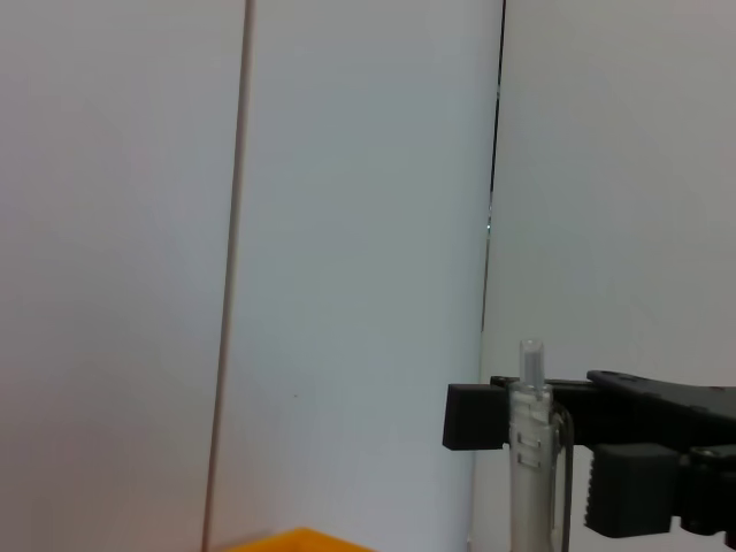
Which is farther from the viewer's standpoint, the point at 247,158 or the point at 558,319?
the point at 558,319

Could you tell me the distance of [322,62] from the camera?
1.744ft

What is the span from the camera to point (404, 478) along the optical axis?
664 millimetres

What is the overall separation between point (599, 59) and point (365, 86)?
297mm

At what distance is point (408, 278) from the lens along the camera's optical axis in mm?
655

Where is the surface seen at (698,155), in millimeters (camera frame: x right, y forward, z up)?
(323, 676, 118)

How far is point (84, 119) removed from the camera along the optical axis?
375 millimetres

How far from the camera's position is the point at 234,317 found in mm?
468

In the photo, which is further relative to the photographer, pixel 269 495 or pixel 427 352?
pixel 427 352

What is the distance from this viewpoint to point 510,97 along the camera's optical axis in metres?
0.789

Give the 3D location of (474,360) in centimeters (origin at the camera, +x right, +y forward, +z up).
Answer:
(12.7, 78.1, -9.1)

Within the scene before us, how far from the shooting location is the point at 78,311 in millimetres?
378

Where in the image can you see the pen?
(529, 461)

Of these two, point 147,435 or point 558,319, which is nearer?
point 147,435

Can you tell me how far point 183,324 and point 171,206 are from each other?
0.073 meters

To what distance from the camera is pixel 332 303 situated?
55.9 centimetres

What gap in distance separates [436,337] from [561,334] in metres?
0.139

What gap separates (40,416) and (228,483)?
0.147 metres
